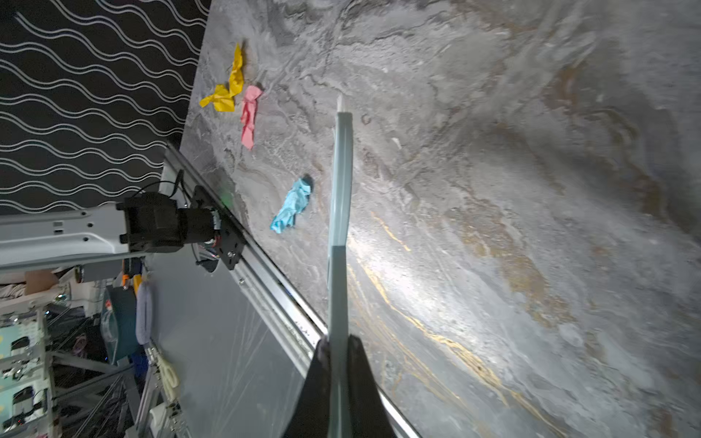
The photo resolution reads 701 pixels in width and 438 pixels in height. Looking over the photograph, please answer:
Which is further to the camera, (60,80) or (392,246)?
(60,80)

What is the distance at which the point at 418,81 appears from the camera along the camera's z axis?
0.261 m

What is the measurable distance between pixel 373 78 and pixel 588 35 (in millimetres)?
184

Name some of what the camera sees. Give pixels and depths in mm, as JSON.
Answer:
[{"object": "table", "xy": [531, 171], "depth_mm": 207}, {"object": "paper scraps", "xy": [292, 204], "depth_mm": 354}, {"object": "brush", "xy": [338, 212], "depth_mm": 114}]

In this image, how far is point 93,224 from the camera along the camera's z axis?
0.337m

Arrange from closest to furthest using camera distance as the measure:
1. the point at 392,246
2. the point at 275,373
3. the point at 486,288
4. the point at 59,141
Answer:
the point at 486,288 < the point at 392,246 < the point at 275,373 < the point at 59,141

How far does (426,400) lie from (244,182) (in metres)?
0.403

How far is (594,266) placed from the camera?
0.608 ft

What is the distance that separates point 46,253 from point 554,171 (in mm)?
563

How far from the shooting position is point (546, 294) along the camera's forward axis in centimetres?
20.2

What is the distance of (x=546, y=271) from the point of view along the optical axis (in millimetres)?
202

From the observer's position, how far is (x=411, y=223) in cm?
26.8

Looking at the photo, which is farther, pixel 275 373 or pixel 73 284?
pixel 73 284

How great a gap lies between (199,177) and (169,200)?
0.142 metres

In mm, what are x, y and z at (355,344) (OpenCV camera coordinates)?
(6, 43, 86)

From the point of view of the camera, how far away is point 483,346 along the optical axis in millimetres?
229

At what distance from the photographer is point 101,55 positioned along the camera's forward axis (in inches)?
19.04

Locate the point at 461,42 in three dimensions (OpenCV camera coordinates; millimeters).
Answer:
(120, -154, 236)
